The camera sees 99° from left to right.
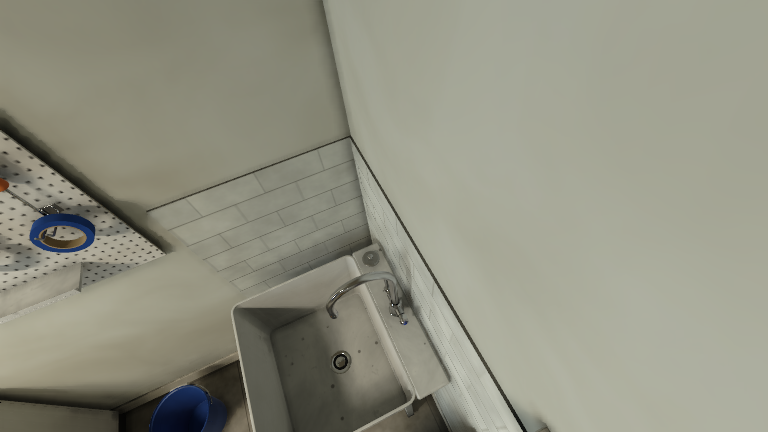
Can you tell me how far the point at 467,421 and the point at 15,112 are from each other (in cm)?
137.9

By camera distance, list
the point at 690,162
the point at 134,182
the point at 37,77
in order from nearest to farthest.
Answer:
1. the point at 690,162
2. the point at 37,77
3. the point at 134,182

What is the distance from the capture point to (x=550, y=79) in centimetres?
23.4

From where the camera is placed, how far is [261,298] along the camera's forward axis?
1.259 metres

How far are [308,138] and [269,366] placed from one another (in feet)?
2.997

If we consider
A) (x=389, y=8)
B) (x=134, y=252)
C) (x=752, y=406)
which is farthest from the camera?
(x=134, y=252)

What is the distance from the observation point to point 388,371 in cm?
134.2

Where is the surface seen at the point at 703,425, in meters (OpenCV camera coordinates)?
(0.220, 0.145, 0.229)

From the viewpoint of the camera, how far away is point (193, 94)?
0.753m

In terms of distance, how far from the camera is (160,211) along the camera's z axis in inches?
37.19

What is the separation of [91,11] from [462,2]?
66.9cm

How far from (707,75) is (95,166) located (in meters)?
1.039

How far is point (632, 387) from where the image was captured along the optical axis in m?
0.282

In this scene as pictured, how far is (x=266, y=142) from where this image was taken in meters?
0.930

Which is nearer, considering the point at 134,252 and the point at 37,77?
the point at 37,77

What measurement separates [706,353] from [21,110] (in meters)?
1.041

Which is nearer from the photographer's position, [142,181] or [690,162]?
[690,162]

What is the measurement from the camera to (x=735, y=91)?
14.4cm

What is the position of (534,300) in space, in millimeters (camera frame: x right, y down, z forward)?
(171, 96, 378)

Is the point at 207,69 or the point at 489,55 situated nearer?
the point at 489,55

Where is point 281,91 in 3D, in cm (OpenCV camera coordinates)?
(-25.8, -31.3, 83.6)

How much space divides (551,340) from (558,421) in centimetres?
15.7

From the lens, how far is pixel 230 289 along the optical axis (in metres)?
1.394
